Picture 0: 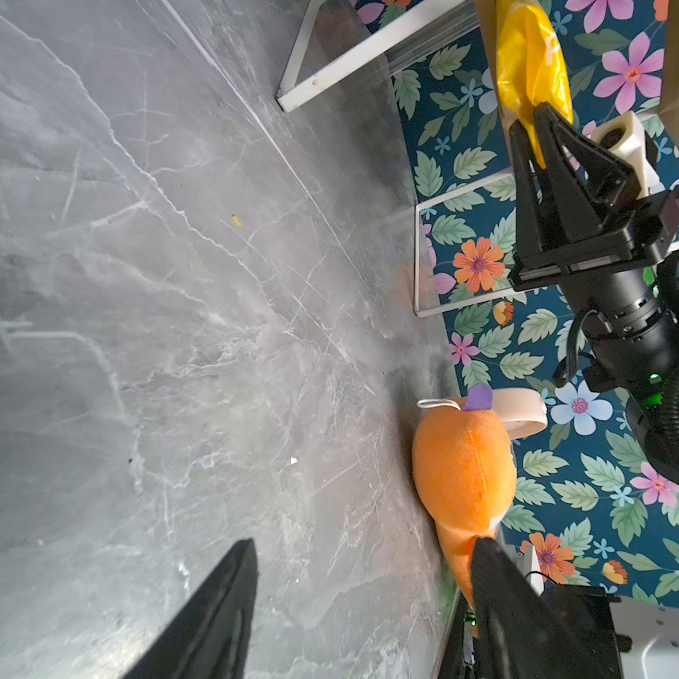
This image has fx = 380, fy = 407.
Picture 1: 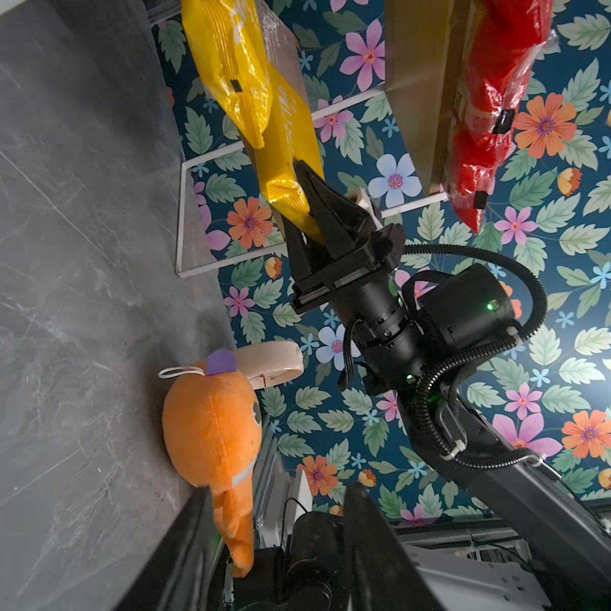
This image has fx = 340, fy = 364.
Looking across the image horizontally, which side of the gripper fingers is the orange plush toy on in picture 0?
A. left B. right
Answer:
B
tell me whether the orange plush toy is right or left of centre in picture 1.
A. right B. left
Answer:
B
